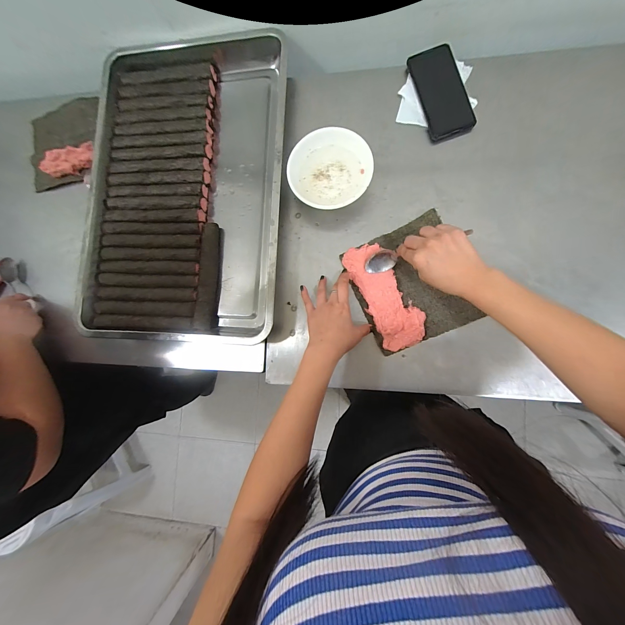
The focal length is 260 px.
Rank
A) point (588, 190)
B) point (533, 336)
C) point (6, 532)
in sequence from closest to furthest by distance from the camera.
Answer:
point (533, 336) < point (588, 190) < point (6, 532)

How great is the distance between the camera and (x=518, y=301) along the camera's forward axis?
0.963 ft

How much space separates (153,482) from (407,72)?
1758 mm

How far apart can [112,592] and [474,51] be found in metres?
2.016

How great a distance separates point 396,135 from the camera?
49.2 centimetres

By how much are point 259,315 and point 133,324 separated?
9.00 inches

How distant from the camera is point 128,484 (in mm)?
1206

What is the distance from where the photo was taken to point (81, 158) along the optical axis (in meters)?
0.547

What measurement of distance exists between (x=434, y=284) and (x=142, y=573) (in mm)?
1614

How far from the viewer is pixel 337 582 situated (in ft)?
0.456

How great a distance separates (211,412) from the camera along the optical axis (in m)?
1.295

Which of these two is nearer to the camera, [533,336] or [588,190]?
[533,336]

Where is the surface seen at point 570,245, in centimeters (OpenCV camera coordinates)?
(42.6, -11.0, 43.6)

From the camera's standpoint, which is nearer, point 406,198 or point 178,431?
point 406,198

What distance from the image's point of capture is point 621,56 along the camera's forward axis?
0.467 meters

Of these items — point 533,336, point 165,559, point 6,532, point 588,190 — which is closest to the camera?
point 533,336

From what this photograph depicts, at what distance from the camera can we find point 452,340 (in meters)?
0.445

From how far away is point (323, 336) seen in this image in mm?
378

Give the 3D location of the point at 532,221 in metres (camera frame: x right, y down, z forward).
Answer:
(0.370, -0.152, 0.444)

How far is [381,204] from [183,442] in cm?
135.8

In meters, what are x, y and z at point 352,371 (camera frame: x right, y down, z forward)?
(0.070, 0.103, 0.459)

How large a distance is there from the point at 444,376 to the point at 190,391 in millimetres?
939
